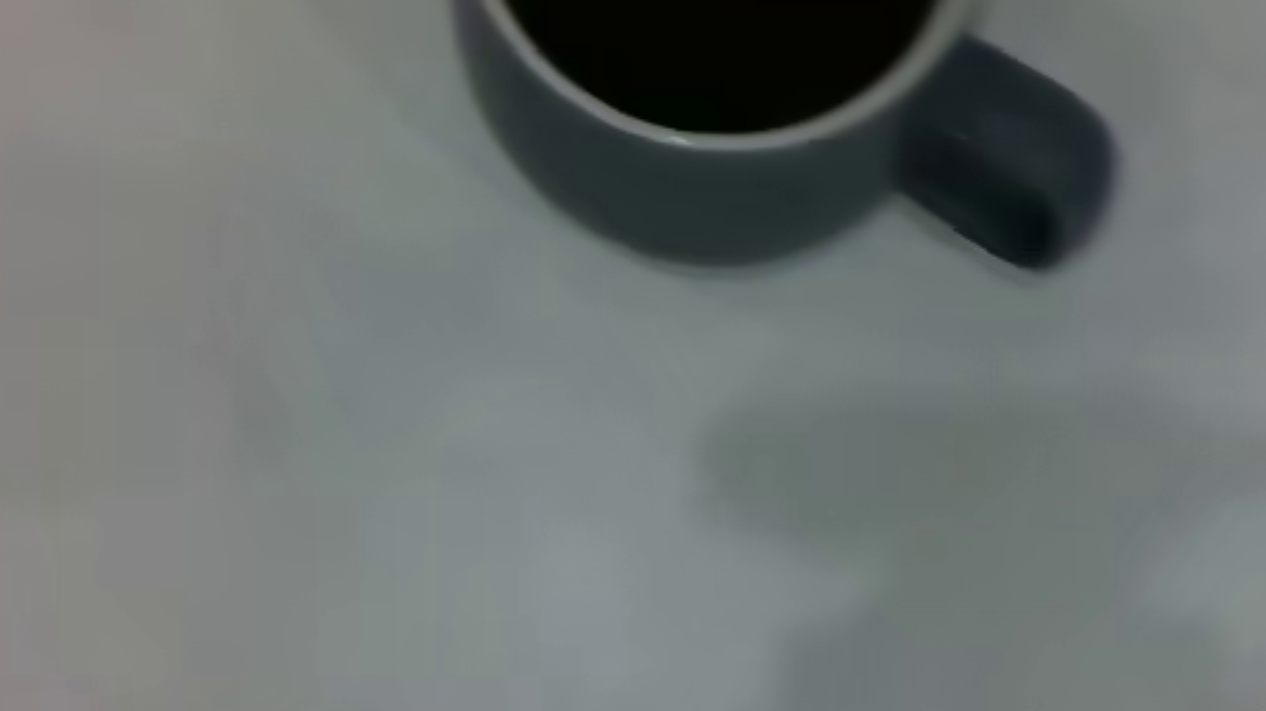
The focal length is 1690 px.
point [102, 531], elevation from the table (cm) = 0.0
